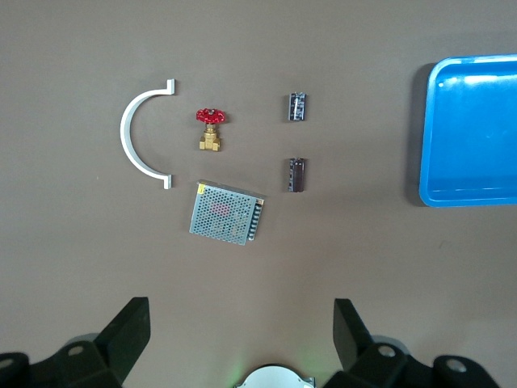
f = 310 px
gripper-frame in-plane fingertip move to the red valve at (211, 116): 7.7cm left, then 16.8cm up.
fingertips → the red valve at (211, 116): 43.7cm.
